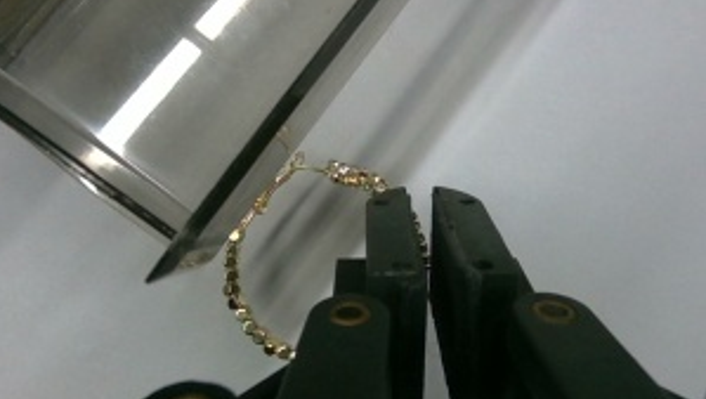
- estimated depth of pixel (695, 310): 11.7 cm
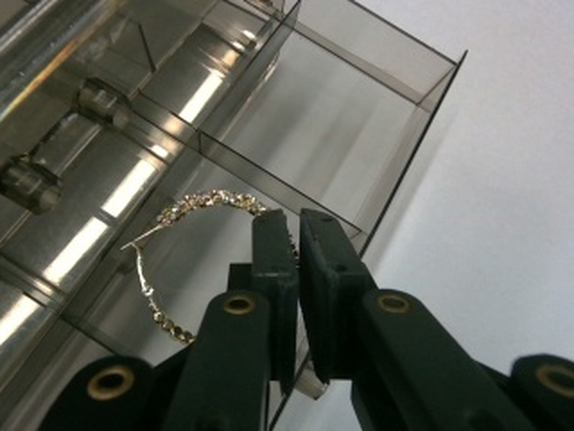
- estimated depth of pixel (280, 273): 7.9 cm
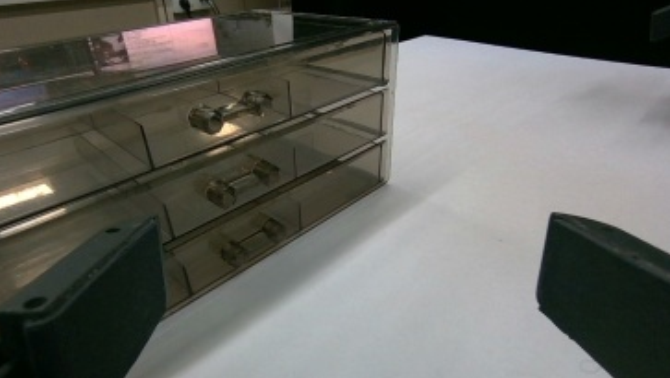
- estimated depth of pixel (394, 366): 15.7 cm
